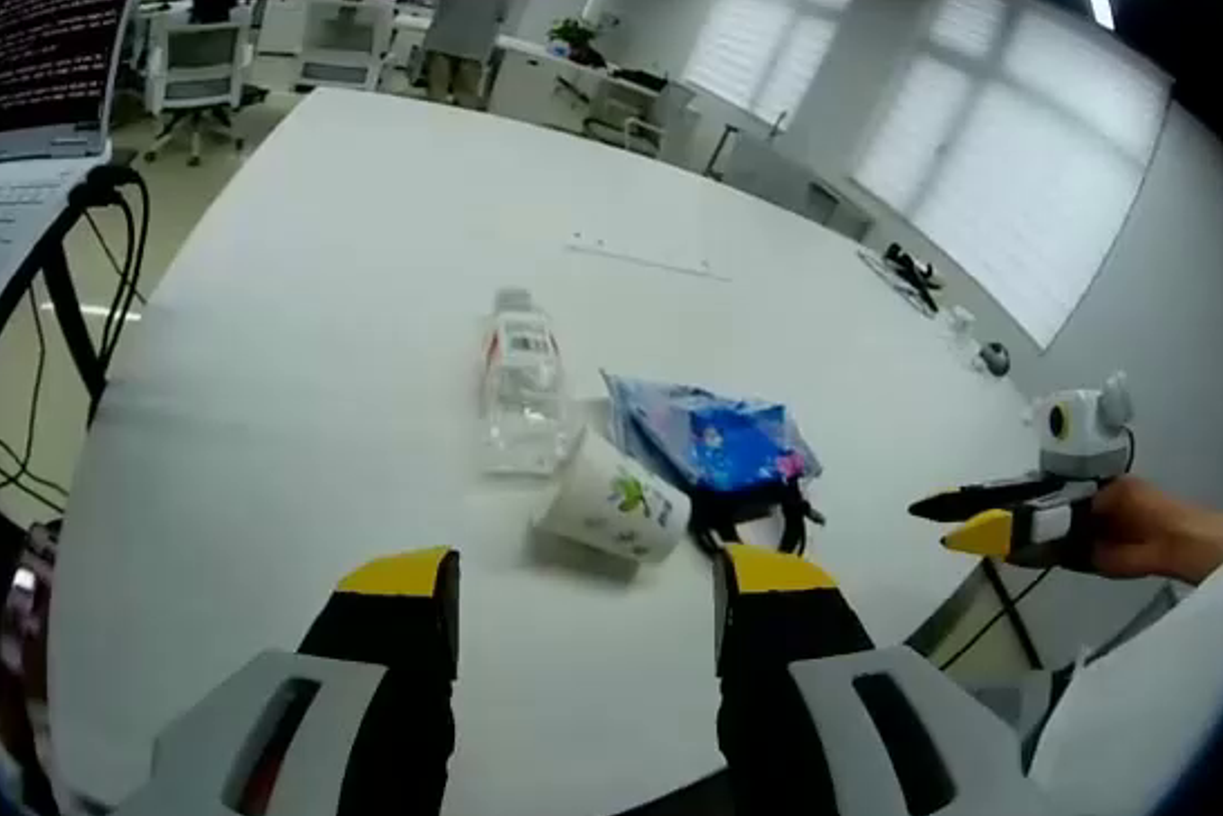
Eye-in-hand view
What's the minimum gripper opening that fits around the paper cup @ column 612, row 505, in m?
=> 0.055
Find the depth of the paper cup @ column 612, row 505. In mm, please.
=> 266
